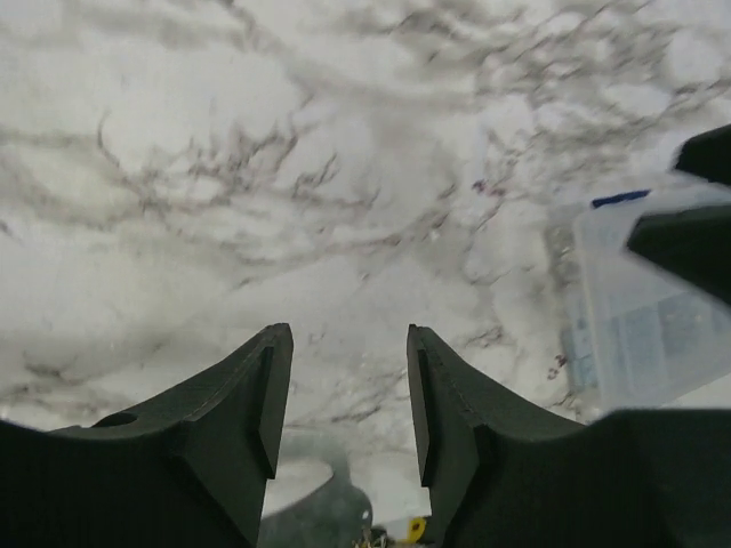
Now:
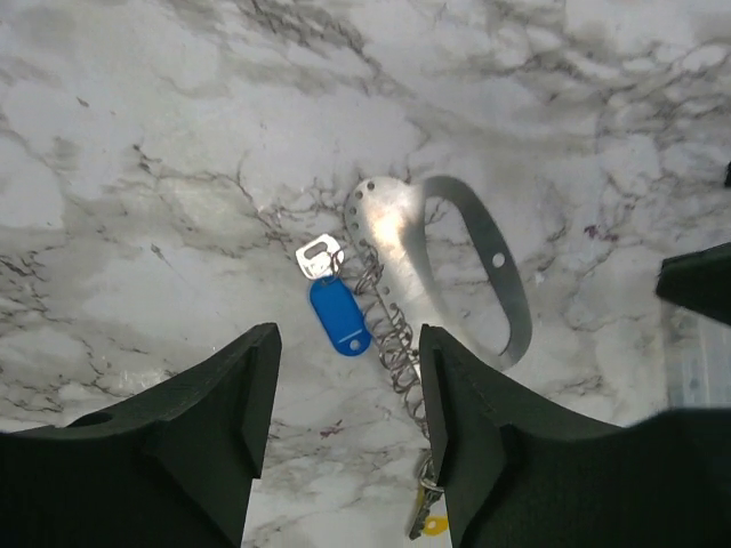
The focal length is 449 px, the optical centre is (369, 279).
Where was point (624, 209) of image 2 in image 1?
[507, 165]
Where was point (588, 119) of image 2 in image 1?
[467, 78]
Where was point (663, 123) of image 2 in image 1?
[534, 83]
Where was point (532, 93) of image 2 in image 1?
[412, 52]
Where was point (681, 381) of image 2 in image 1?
[570, 324]
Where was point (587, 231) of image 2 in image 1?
[476, 186]
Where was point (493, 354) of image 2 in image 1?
[398, 315]
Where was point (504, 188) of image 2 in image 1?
[392, 147]
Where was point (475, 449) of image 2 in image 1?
on the gripper
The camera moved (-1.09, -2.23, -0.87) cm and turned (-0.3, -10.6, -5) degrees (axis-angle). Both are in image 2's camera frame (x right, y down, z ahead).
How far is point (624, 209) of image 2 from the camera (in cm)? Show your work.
Same point in image 1: (507, 165)
Lens distortion: small
Without the rotation = (507, 165) rotated by (0.3, 10.6, 5) degrees = (615, 170)
Disparity in y = 170 − 209 = -39 px
Pixels from centre = 170 − 279 = -109 px
Depth = (focal length × move down − pixels from centre × move ahead) / disparity = (449 × (-2.23) − (-109) × (-0.87)) / (-39) = (-1001.27 − 94.83) / (-39) = -1096.1 / (-39) = 28.1 cm
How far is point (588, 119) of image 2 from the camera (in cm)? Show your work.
Same point in image 1: (467, 78)
Lens distortion: small
Without the rotation = (467, 78) rotated by (0.3, 10.6, 5) degrees = (578, 76)
Disparity in y = 76 − 119 = -43 px
Pixels from centre = 76 − 279 = -203 px
Depth = (focal length × move down − pixels from centre × move ahead) / disparity = (449 × (-2.23) − (-203) × (-0.87)) / (-43) = (-1001.27 − 176.61) / (-43) = -1177.88 / (-43) = 27.4 cm
